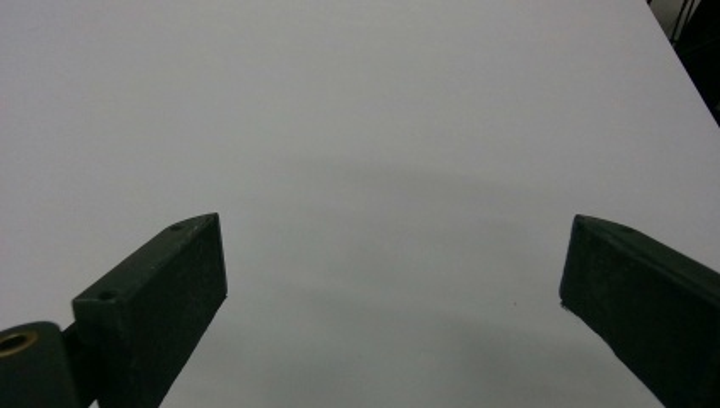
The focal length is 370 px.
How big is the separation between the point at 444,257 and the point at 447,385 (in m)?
0.044

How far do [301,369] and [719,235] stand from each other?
165 millimetres

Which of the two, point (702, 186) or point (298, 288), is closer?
point (298, 288)

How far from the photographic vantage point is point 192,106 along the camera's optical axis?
0.193 meters

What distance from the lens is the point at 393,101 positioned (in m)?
0.196

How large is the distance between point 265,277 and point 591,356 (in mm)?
110

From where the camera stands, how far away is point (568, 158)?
169 mm

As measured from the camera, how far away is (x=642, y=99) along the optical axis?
19.8 cm

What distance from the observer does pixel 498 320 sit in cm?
12.2

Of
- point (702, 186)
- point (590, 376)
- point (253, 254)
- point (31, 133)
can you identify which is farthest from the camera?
point (31, 133)

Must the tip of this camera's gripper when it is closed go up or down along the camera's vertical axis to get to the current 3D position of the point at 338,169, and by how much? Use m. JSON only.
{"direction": "up", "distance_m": 0.022}

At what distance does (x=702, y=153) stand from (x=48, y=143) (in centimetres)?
30.9

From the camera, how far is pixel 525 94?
20.0 centimetres

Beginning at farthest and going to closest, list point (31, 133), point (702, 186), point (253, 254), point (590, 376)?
point (31, 133) → point (702, 186) → point (253, 254) → point (590, 376)

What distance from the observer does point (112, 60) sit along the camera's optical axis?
221mm

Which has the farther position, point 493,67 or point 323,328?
point 493,67

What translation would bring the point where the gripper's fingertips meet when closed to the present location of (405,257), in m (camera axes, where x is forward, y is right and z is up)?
(0.025, 0.008, -0.013)

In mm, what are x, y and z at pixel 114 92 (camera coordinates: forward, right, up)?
(201, -134, 61)

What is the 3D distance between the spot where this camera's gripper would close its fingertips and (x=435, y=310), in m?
0.036

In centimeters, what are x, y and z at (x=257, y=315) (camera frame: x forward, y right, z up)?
(12.3, -3.4, -3.7)

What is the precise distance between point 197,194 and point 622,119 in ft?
0.684

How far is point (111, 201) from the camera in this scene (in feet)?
0.502

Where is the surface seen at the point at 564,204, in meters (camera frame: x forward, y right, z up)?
(0.153, 0.085, -0.001)

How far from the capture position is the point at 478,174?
163 mm

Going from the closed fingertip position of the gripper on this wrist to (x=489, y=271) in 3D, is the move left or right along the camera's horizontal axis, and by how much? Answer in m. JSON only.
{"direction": "right", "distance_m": 0.038}

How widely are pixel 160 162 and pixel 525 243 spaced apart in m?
0.160

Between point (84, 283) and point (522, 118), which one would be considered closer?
point (84, 283)
